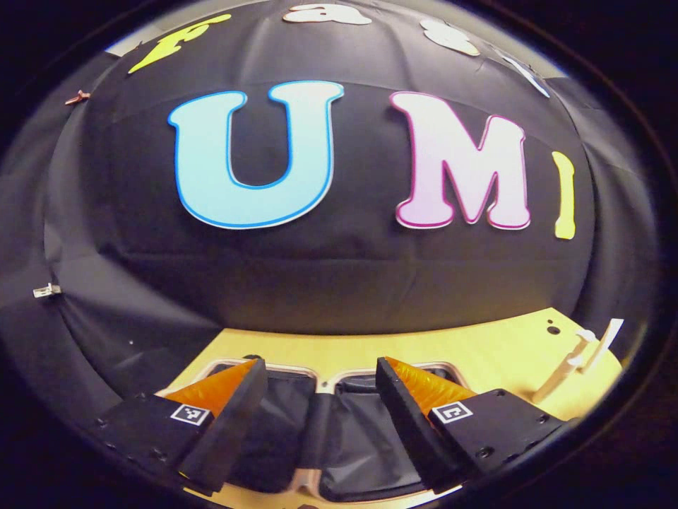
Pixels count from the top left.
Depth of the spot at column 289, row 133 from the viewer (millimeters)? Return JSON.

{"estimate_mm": 327}

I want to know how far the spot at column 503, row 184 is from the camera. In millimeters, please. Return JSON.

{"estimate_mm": 381}

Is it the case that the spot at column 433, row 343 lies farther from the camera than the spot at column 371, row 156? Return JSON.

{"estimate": true}

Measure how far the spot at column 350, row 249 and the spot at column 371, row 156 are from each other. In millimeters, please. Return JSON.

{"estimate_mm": 194}

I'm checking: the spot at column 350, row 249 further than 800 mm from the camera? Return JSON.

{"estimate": false}

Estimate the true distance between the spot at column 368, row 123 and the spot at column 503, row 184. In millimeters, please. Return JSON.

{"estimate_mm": 324}

